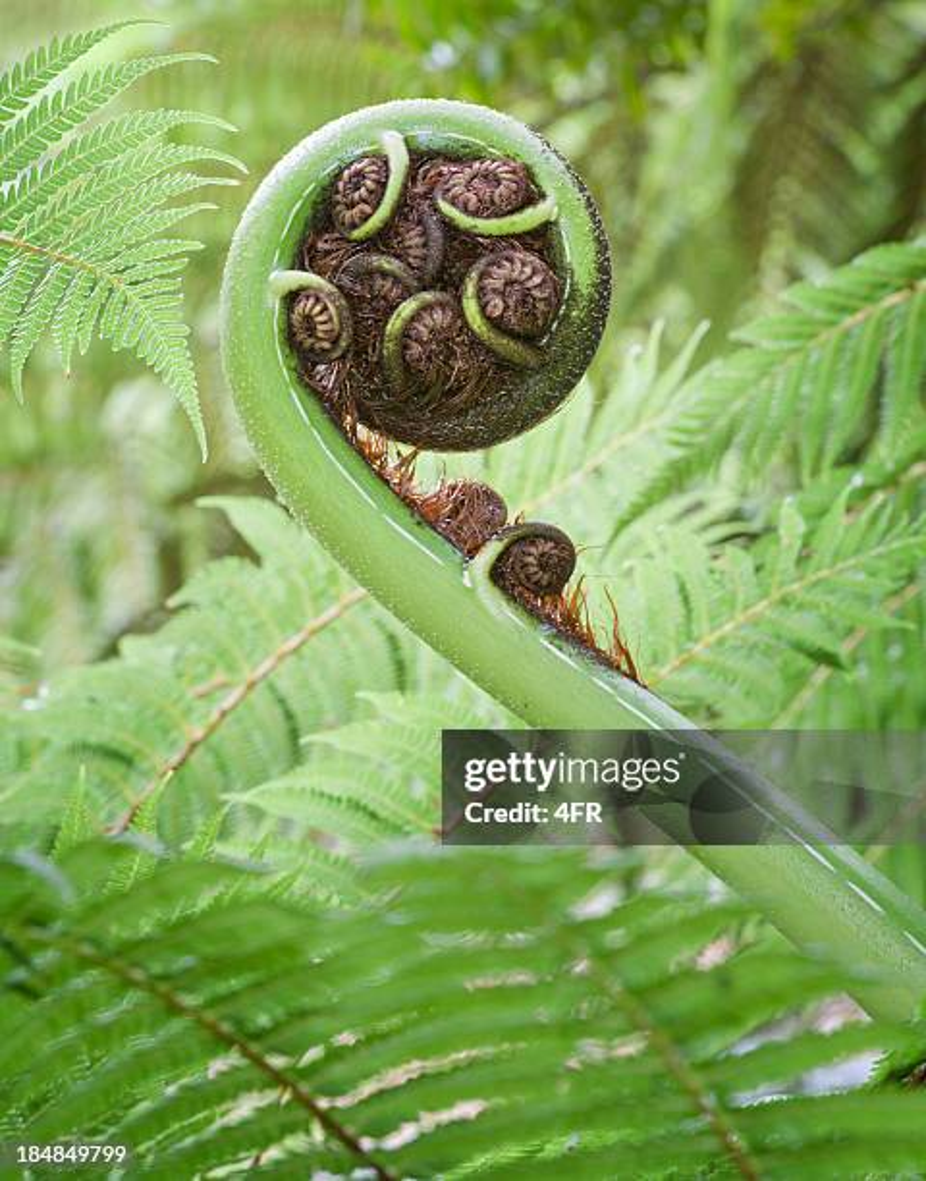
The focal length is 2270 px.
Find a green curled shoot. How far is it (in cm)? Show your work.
Pixel: (500, 222)
Edges: (444, 217), (554, 219)
Size in the image = sqrt((554 - 444)^2 + (219 - 217)^2) = 110 px
Real size: about 2.3 cm
Distance = focal length * real size / size in the image = 2270 * 2.3 / 110 = 47.5 cm
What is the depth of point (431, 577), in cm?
46.5
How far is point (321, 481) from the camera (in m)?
0.462
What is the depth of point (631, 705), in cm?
46.0
